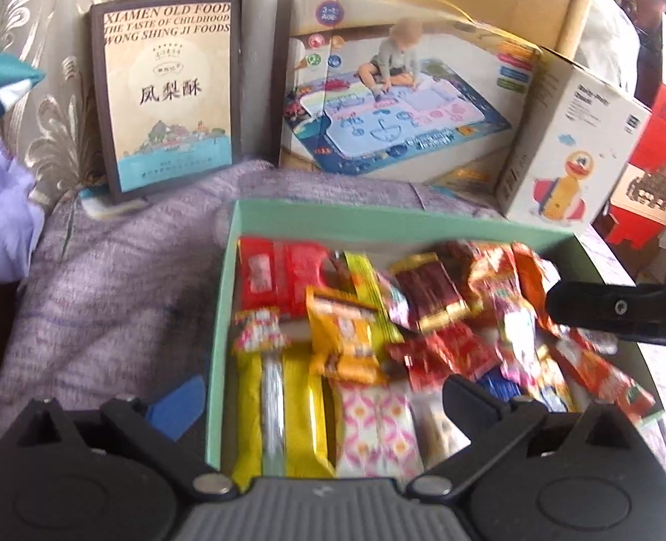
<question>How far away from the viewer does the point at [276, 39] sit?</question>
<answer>0.360 m</answer>
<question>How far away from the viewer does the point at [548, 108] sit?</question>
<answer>0.372 m</answer>
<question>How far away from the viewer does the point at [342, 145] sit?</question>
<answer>0.449 m</answer>
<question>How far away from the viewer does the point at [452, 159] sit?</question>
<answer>0.473 m</answer>
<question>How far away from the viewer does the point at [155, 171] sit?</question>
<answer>0.383 m</answer>
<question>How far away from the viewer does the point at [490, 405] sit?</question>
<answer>0.099 m</answer>
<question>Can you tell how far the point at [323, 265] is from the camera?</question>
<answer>0.324 m</answer>
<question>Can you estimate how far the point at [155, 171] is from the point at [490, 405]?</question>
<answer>0.408 m</answer>
